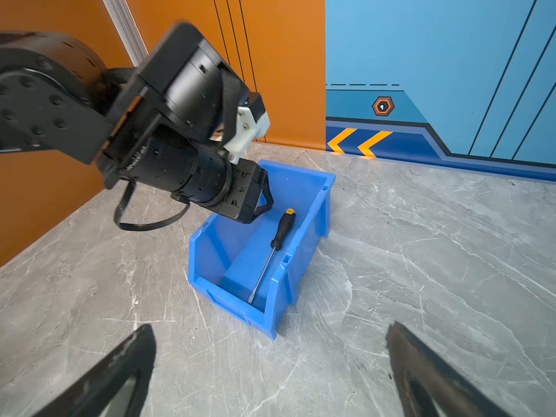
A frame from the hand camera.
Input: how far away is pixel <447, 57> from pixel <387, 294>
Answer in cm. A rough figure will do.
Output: About 42 cm.
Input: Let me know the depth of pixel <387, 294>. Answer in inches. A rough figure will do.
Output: About 14 in.
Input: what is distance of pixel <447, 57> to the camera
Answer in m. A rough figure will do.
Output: About 0.44 m.
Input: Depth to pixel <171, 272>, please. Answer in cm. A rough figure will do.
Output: About 45 cm.
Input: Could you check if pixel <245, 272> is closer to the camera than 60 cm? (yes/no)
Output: Yes.
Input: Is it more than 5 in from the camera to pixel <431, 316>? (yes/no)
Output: Yes.
